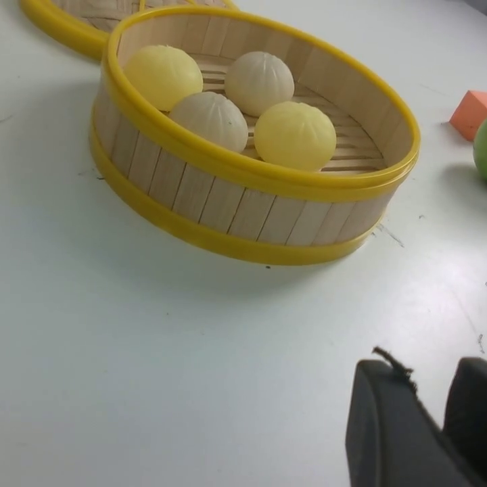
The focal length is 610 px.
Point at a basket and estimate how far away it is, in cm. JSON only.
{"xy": [250, 202], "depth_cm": 35.0}
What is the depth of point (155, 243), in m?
0.365
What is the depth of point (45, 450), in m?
0.255
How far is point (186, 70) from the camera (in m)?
0.410
